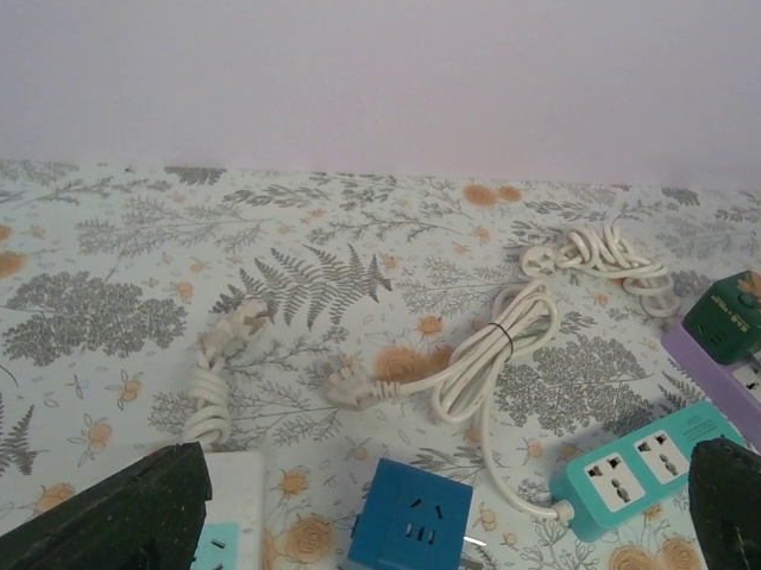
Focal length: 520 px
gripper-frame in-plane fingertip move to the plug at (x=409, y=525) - Left 1.7 centimetres, then down 16.8 centimetres
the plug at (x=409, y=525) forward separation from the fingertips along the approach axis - 12.7 centimetres
